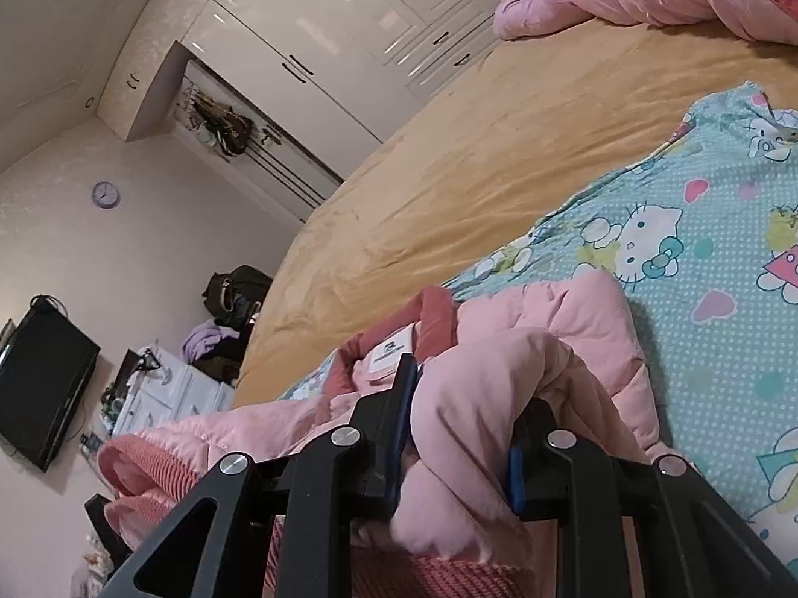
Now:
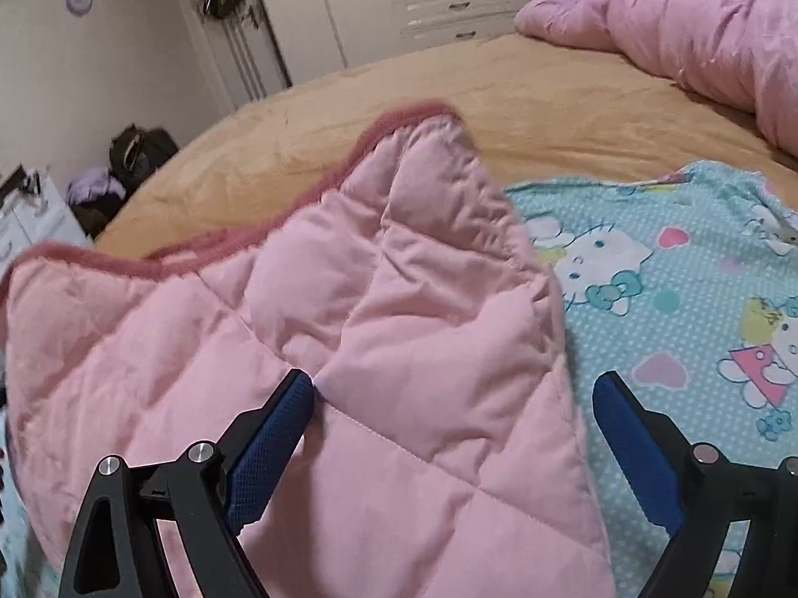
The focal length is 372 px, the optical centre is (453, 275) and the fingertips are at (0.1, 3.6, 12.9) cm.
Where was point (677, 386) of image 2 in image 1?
[729, 313]
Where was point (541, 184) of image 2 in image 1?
[583, 193]
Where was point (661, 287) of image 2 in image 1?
[696, 238]
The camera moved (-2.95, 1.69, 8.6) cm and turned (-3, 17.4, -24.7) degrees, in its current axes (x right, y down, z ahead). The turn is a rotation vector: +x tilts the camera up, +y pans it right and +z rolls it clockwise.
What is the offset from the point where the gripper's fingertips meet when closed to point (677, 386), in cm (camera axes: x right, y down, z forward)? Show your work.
In image 1: (729, 313)
Lens distortion: too large to triangulate
Depth by eye ≈ 18.6 cm
Right of the camera ≈ 13.5 cm
Down from the camera ≈ 6.7 cm
Offset = (right, down, depth) - fingertips = (13.5, 6.7, 18.6) - (0.1, 3.6, 12.9) = (13.4, 3.1, 5.7) cm
Would closing now pinch that exact spot? no
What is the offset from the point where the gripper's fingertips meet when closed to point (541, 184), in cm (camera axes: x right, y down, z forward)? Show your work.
In image 1: (583, 193)
Lens distortion: too large to triangulate
Depth by eye ≈ 35.0 cm
Right of the camera ≈ 8.7 cm
Down from the camera ≈ -8.9 cm
Offset = (right, down, depth) - fingertips = (8.7, -8.9, 35.0) - (0.1, 3.6, 12.9) = (8.6, -12.5, 22.1) cm
Would closing now pinch that exact spot? no
